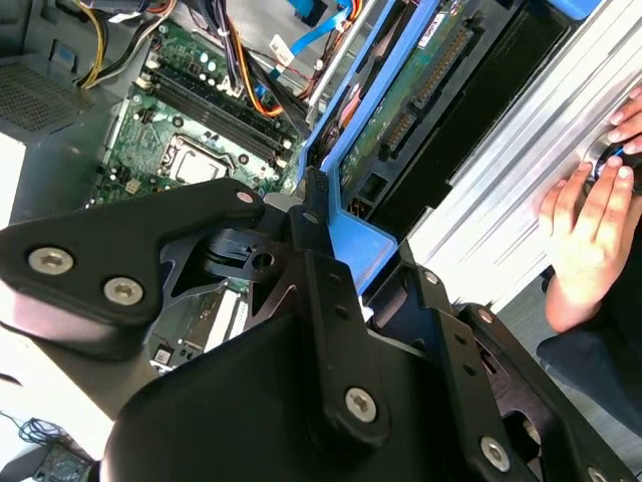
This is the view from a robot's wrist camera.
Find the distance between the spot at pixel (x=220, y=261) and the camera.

10.7 cm

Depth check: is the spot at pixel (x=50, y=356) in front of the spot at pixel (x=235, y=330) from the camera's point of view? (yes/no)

yes

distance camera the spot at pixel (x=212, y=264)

10.6 cm

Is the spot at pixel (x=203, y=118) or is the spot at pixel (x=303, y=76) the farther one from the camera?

the spot at pixel (x=203, y=118)

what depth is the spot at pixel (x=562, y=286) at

51.2 cm

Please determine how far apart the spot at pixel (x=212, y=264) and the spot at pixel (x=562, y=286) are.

53.5 cm

